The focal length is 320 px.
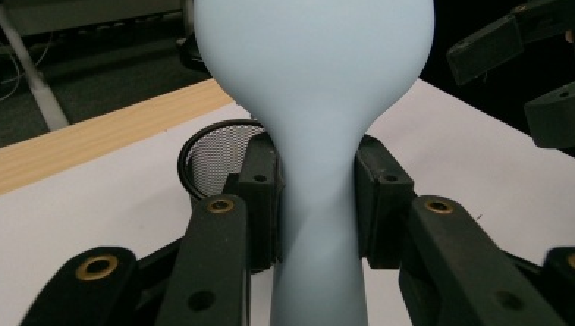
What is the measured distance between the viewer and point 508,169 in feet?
1.292

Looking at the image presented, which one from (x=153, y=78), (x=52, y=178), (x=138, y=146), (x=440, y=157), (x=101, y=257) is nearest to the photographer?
(x=101, y=257)

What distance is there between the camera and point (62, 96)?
4.594 feet

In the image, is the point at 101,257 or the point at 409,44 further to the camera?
the point at 409,44

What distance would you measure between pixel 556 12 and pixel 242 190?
0.195m

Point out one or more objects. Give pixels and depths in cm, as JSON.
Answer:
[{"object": "cup", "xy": [219, 154], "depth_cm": 25.7}, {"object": "handle", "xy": [317, 203], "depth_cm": 9.4}]

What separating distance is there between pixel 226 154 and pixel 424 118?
0.318 metres

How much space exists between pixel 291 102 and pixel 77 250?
0.876 feet

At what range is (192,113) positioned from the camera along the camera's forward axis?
0.439 metres

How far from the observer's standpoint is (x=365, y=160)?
0.303ft

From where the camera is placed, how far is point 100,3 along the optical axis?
1360mm

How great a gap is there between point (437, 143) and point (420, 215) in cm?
38.8

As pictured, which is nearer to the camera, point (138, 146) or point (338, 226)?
point (338, 226)

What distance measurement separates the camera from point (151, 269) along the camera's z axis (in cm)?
6.8

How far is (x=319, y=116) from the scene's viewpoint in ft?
0.307

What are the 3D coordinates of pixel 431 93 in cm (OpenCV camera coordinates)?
(23.1, -11.2, 50.2)

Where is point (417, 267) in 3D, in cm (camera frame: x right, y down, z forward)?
(3.0, 2.4, 7.3)

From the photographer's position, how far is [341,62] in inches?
3.39
